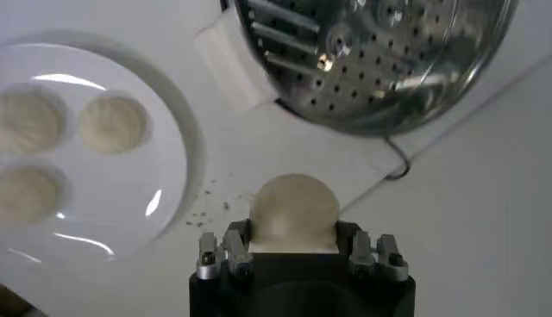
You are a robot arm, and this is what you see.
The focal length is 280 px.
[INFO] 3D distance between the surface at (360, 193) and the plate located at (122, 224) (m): 0.439
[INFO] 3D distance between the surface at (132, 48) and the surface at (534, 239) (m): 1.028
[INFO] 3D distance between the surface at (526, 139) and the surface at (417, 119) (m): 0.522
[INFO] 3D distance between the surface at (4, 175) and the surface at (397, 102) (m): 0.555
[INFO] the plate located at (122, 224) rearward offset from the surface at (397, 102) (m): 0.115
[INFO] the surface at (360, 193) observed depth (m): 0.571
